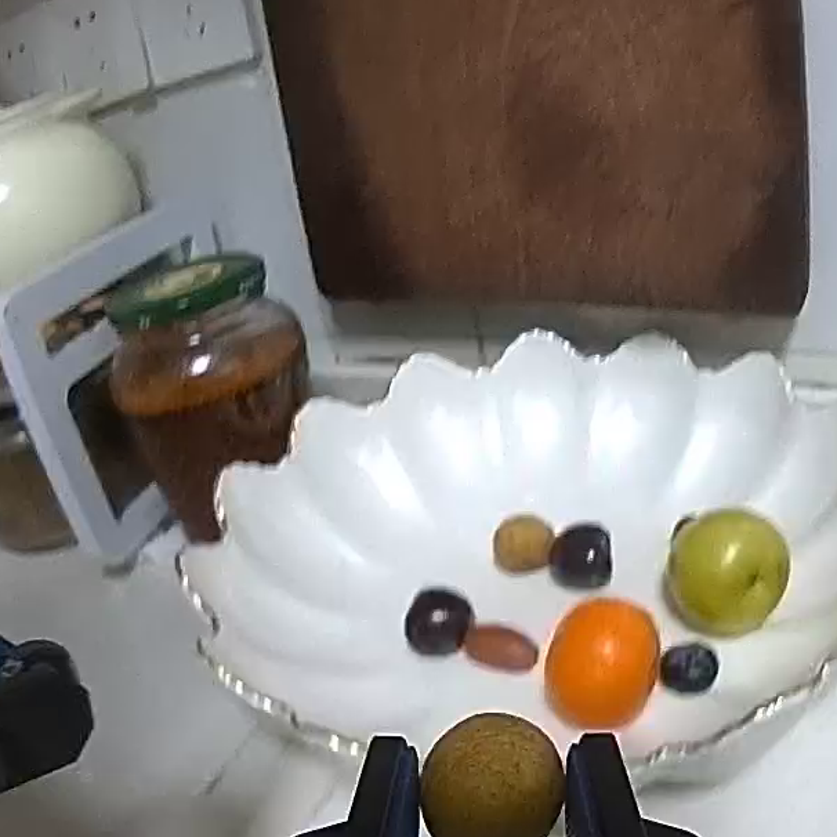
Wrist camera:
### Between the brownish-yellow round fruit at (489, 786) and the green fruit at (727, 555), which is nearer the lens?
The nearer one is the brownish-yellow round fruit.

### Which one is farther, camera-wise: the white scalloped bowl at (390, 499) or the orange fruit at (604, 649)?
The white scalloped bowl is farther.

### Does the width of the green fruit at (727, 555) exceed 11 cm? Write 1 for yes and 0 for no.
0

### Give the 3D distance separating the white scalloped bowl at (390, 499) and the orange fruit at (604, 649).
About 17.4 cm, straight-line.

